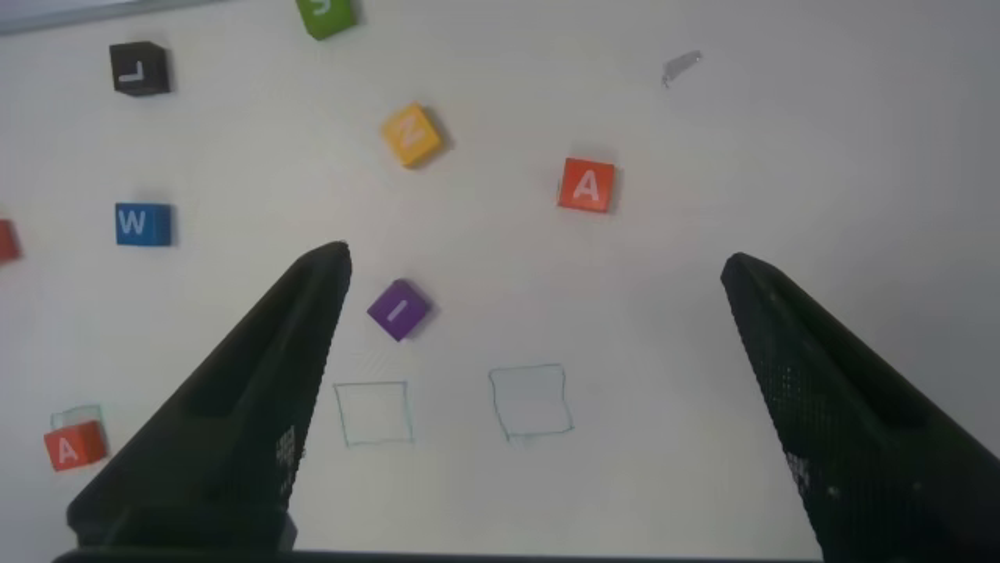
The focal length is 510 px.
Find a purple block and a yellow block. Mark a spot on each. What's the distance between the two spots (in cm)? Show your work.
Purple block: at (400, 307), depth ~ 33.0 cm
Yellow block: at (411, 135), depth ~ 31.8 cm
Gap in the image plane ~ 10.8 cm
Depth gap = 33.0 - 31.8 = 1.2 cm
Straight-line distance = sqrt(gap in the image plane**2 + depth gap**2) = sqrt(10.8**2 + 1.2**2) = 10.9 cm
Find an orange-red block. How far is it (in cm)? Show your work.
Pixel: (74, 443)
Edges: (70, 425), (81, 465)
Apparent span = sqrt((81 - 70)**2 + (465 - 425)**2) = 41 px
Actual span ~ 3.0 cm
Distance from the camera = focal length * actual span / apparent span = 510 * 3.0 / 41 = 37.3 cm
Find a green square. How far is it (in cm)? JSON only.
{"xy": [328, 24], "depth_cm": 31.9}
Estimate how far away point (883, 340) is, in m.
0.315
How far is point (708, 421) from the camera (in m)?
0.332
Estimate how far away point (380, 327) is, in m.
0.350
